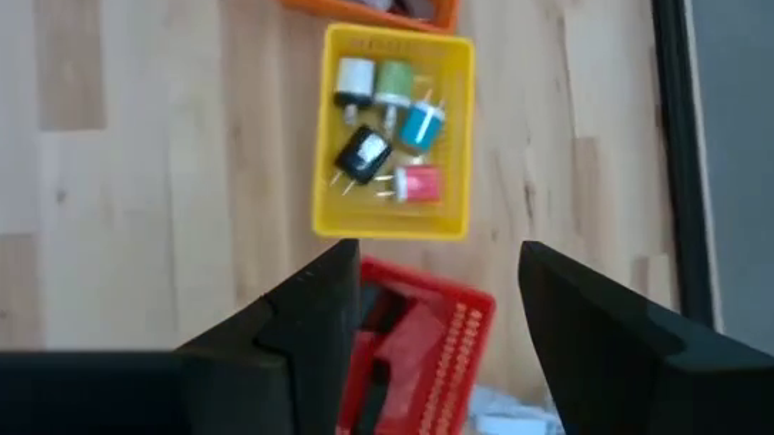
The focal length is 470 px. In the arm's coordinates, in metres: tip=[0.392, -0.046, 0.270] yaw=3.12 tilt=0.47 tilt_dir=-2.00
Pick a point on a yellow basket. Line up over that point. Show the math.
Yellow basket: at (357, 214)
Going straight down, the gripper lands at: (343, 227)
Gap right in the image ≈ 0.011 m
Gap up in the image ≈ 0.011 m
Image right, in the arm's axes = (cos(yaw), sin(yaw)) = (cos(3.12), sin(3.12)) = (-1.000, 0.022)
Image up, in the arm's axes = (-sin(yaw), cos(yaw)) = (-0.022, -1.000)
Move = gap right × image right + gap up × image up = 0.011 × (-1.000, 0.022) + 0.011 × (-0.022, -1.000) = (-0.011, -0.011) m
Target = tip + move = (0.392, -0.046) + (-0.011, -0.011) = (0.381, -0.057) m
Length of the move = √((-0.011)² + (-0.011)²) = 0.016 m
Lined up already (within 0.02 m)? 0.016 < 0.02, so yes
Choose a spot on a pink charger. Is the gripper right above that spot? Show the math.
Pink charger: at (416, 178)
Going straight down, the gripper lands at: (343, 227)
Gap right in the image ≈ 0.057 m
Gap up in the image ≈ 0.039 m
Image right, in the arm's axes = (cos(yaw), sin(yaw)) = (cos(3.12), sin(3.12)) = (-1.000, 0.022)
Image up, in the arm's axes = (-sin(yaw), cos(yaw)) = (-0.022, -1.000)
Move = gap right × image right + gap up × image up = 0.057 × (-1.000, 0.022) + 0.039 × (-0.022, -1.000) = (-0.058, -0.038) m
Target = tip + move = (0.392, -0.046) + (-0.058, -0.038) = (0.334, -0.084) m
Length of the move = √((-0.058)² + (-0.038)²) = 0.069 m
Lined up (within 0.02 m)? 0.069 ≥ 0.02, so no
